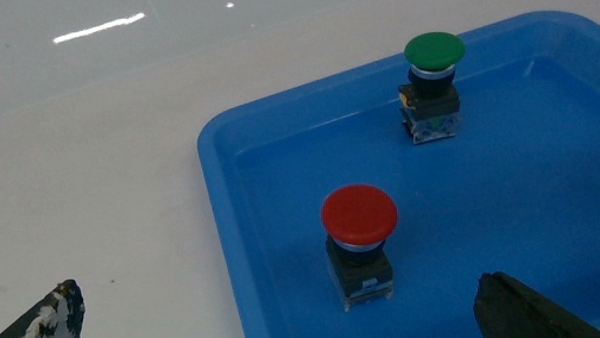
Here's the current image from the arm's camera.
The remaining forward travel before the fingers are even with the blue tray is 19.1 centimetres.
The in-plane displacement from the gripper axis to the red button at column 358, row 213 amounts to 5.1 centimetres right and 6.2 centimetres down.
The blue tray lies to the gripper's right.
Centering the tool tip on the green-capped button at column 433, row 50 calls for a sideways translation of 12.0 centimetres right.
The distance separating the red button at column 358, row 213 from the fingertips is 14.8 centimetres.
